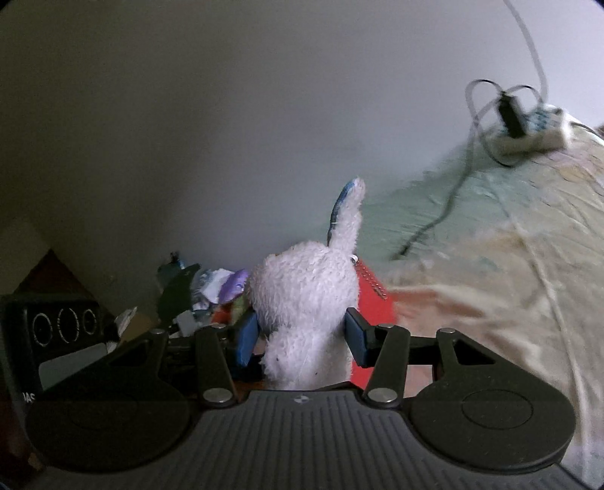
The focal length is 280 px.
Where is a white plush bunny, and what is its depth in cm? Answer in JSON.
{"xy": [306, 287], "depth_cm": 12.1}
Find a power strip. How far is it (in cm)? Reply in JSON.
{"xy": [532, 131], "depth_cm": 32.4}
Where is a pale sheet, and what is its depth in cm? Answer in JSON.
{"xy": [491, 264], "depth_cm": 29.6}
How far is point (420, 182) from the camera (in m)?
0.57
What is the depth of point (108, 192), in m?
1.00
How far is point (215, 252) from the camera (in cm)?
101.3
